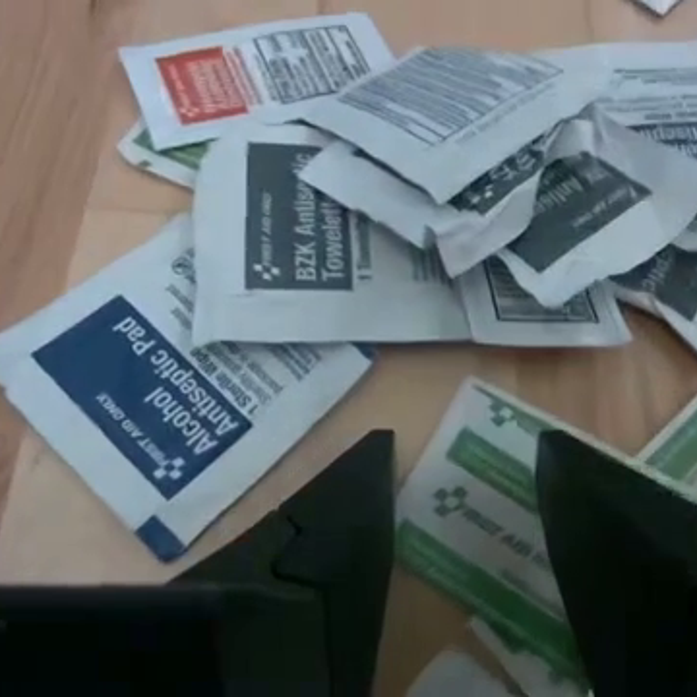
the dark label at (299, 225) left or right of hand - Left.
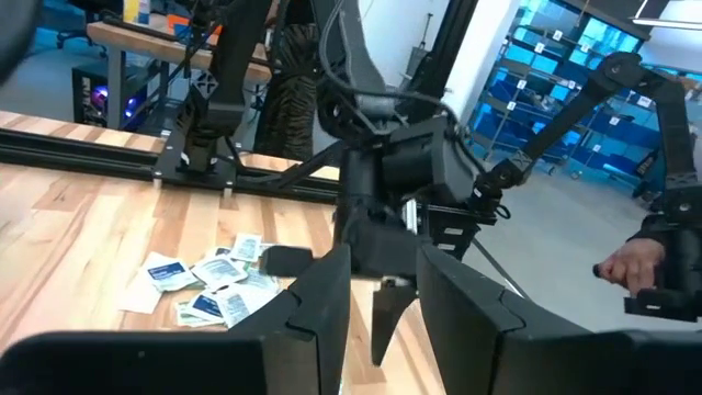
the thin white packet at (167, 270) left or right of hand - Left.
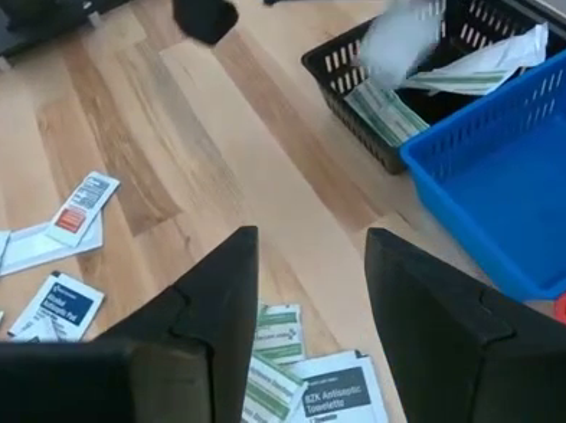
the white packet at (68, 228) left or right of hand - Left.
